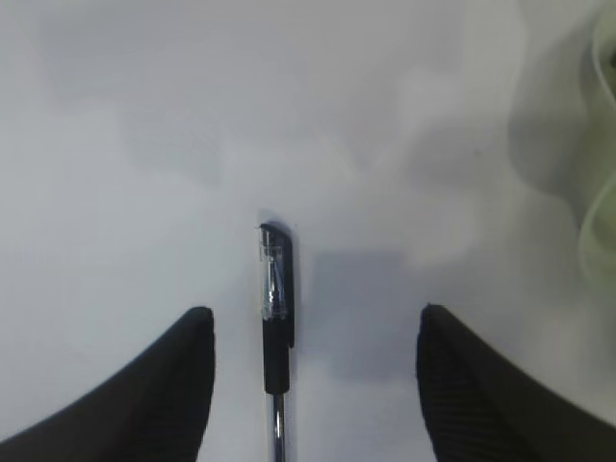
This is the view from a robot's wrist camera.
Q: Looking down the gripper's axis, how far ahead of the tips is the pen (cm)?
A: ~6.4 cm
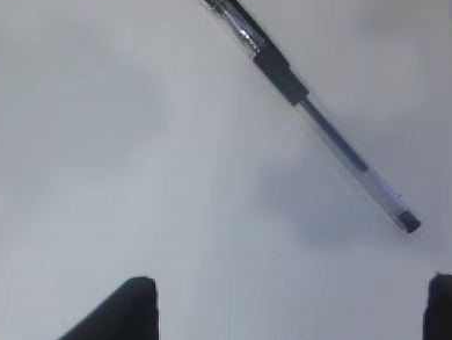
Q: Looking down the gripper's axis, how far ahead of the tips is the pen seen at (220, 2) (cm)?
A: ~17.9 cm
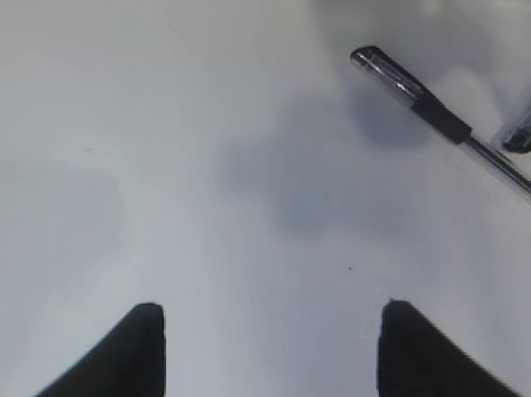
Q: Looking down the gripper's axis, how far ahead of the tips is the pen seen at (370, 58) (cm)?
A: ~18.4 cm
